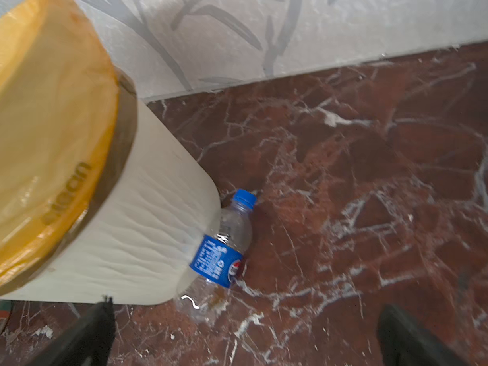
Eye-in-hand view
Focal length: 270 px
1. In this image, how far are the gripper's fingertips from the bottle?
Approx. 0.236 metres.
